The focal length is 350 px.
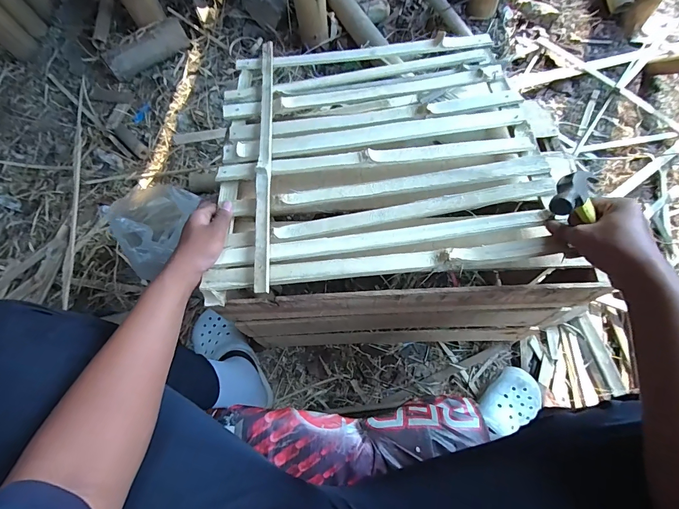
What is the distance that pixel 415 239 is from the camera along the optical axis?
0.478 meters

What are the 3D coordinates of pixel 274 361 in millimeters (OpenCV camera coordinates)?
(-153, 251, 813)

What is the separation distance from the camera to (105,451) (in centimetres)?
32.5

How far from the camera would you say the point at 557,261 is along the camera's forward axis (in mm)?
463

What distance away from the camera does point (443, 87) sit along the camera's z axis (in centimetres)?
60.5

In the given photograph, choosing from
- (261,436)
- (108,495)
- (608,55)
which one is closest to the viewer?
(108,495)

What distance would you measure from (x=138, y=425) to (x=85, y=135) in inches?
39.33

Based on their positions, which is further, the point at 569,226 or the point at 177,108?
the point at 177,108

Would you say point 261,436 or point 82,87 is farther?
point 82,87

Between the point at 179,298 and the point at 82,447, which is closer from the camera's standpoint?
the point at 82,447

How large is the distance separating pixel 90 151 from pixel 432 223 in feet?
3.368

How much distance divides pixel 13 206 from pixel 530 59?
61.20 inches

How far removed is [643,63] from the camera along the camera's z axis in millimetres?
1003

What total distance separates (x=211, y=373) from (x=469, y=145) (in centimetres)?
58.9

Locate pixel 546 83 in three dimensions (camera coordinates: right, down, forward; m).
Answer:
(0.615, -0.507, 1.029)

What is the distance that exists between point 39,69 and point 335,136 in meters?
1.190

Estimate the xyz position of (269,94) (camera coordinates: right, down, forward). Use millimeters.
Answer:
(-124, -284, 615)

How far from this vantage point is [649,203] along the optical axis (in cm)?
88.9

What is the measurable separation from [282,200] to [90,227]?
2.303 ft

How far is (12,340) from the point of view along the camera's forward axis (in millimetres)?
396

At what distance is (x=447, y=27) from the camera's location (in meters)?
1.089

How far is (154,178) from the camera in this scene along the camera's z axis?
3.207ft

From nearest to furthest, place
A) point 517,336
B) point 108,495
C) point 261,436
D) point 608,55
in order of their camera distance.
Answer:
point 108,495 < point 261,436 < point 517,336 < point 608,55
